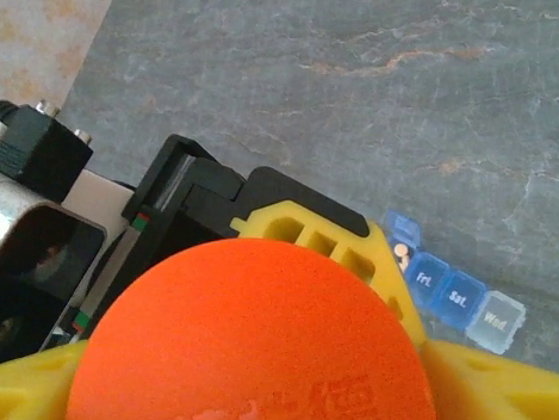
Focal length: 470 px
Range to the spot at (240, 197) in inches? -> 5.6 inches
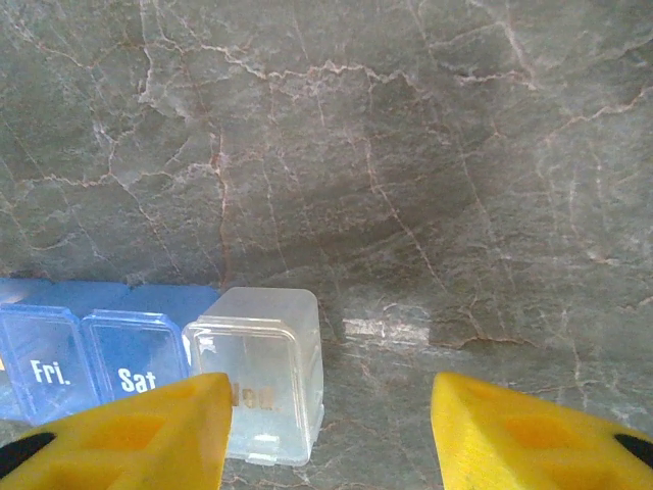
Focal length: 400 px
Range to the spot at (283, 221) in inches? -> 4.0 inches
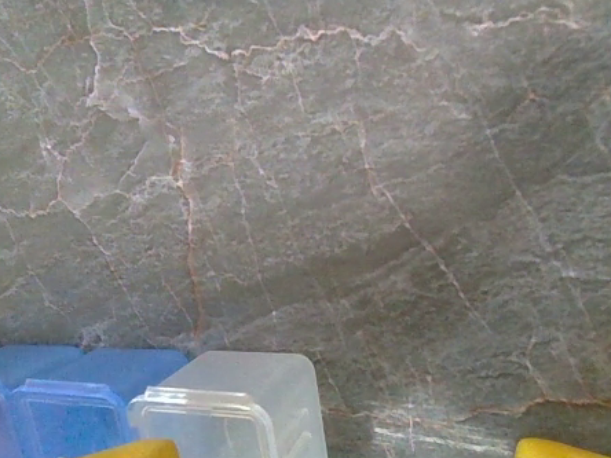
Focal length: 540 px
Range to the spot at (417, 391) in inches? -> 3.8 inches
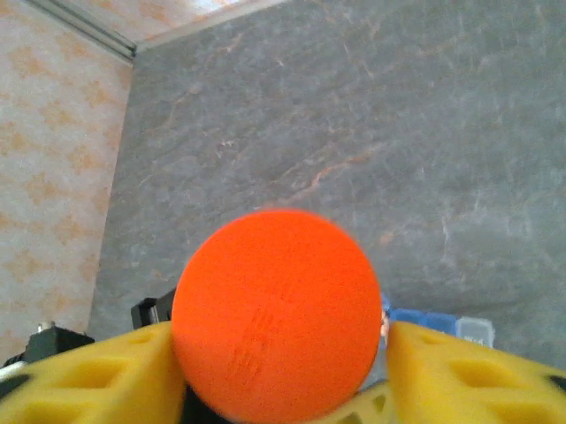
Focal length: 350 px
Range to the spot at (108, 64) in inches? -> 29.0 inches
